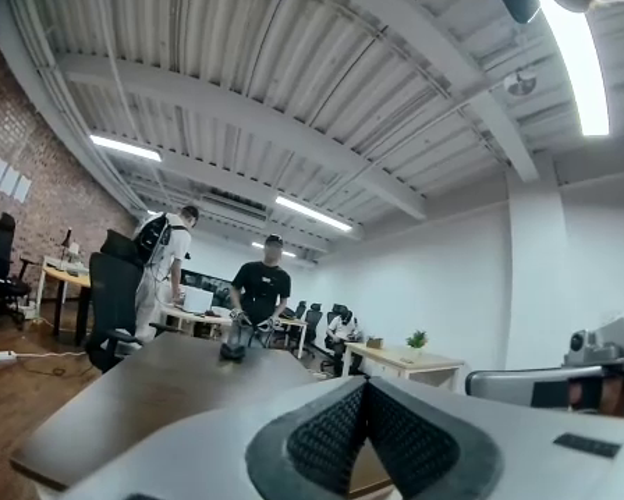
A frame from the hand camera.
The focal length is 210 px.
### Range to the spot at (426, 368) in m?
1.47

### Depth-wise, the spot at (354, 287) or the spot at (500, 138): which comes first?
spot at (500, 138)

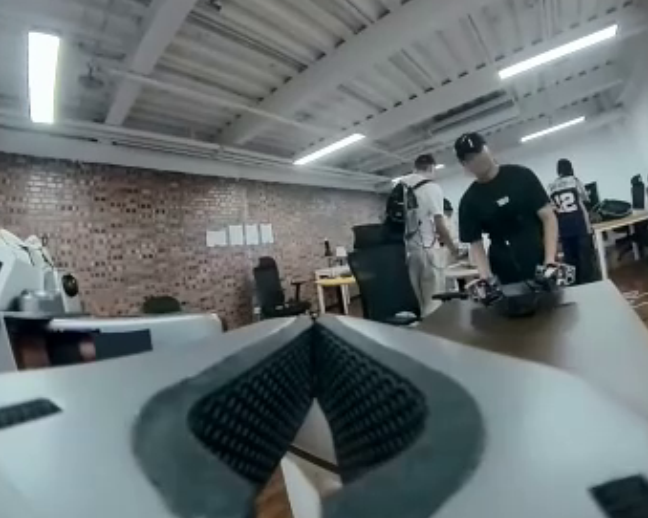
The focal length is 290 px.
### Range to the spot at (121, 190) in m?
2.98

### Depth-wise, the spot at (285, 136) or the spot at (302, 90): which comes first?
spot at (302, 90)

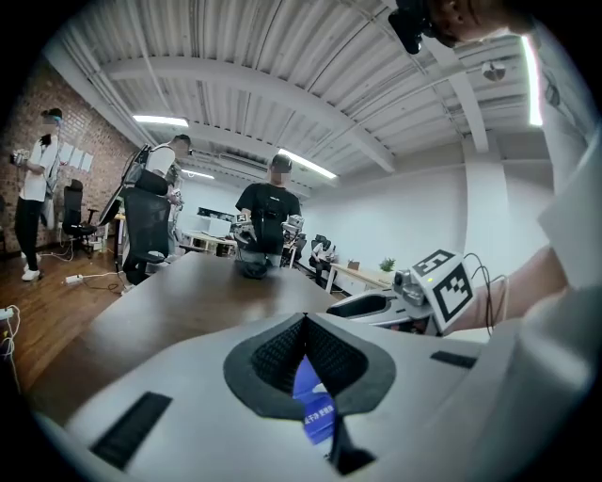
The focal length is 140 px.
### Range to the spot at (203, 125) in m?
2.22

### Depth-wise, the spot at (243, 133) or the spot at (232, 167): which comes first?
spot at (243, 133)

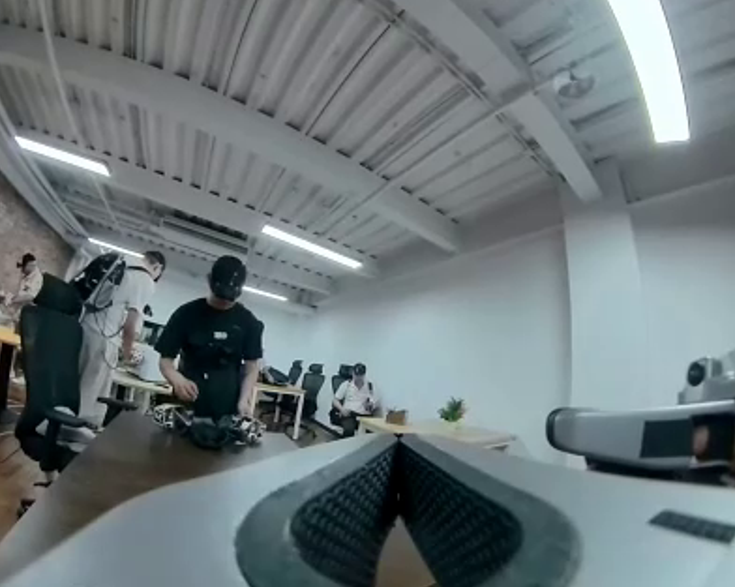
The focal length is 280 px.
### Range to the spot at (345, 317) in m?
4.93

### Depth-wise, the spot at (529, 334) or the spot at (308, 248): which comes first?
spot at (529, 334)

